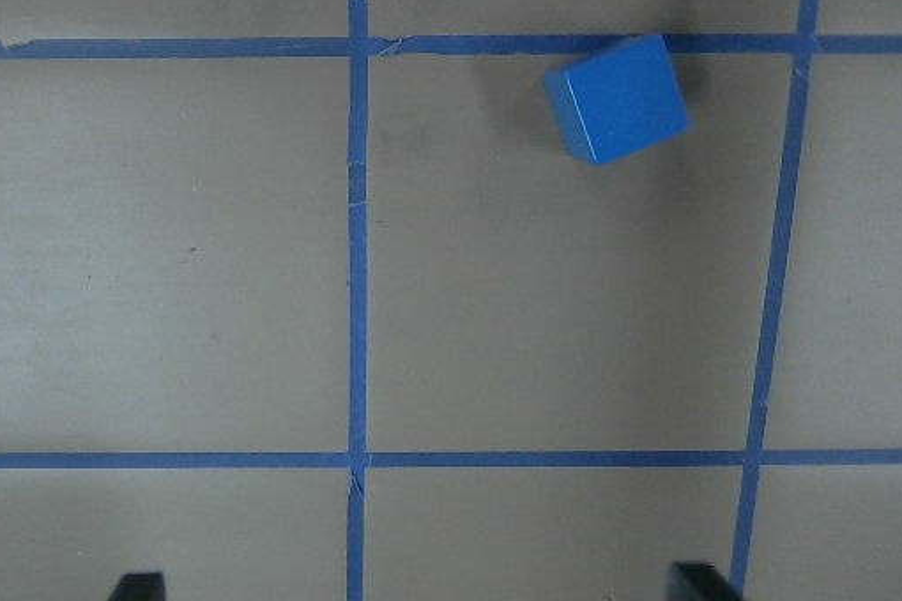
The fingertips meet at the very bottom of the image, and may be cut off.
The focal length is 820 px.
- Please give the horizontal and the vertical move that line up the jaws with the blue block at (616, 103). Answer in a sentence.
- The move is 11.5 centimeters to the right and 12.0 centimeters up.
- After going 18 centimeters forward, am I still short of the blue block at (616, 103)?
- yes
